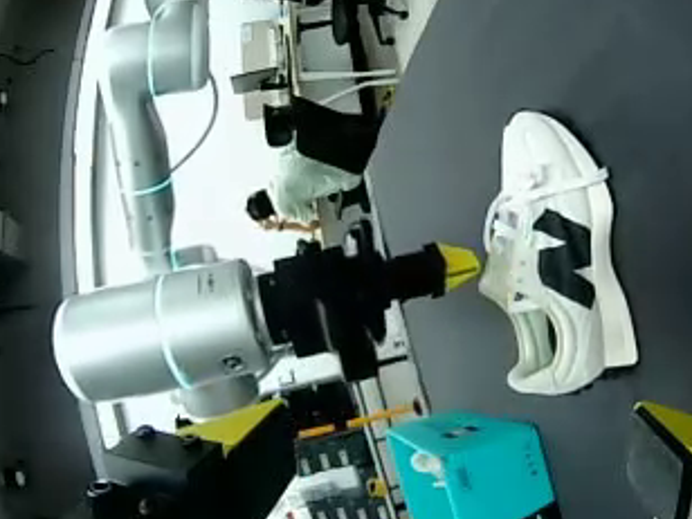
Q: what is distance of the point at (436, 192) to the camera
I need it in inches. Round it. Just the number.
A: 33
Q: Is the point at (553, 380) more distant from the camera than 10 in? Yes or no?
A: Yes.
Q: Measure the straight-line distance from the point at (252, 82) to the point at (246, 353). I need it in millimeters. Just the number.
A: 3445
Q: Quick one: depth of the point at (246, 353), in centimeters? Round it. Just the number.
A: 37
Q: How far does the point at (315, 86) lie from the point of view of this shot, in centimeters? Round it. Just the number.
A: 389
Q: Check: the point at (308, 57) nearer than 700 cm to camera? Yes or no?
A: Yes.
